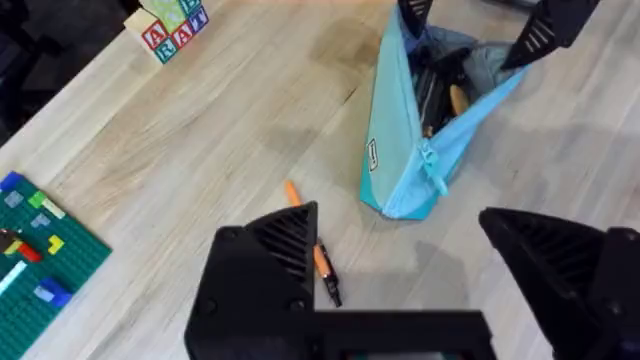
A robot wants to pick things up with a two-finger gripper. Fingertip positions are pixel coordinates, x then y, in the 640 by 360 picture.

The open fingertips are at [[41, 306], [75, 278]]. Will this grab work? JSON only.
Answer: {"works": true}

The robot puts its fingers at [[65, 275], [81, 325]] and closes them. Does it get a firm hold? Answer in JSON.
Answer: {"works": false, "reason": "slips"}

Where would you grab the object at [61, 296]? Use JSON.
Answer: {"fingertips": [[44, 306], [72, 278]]}

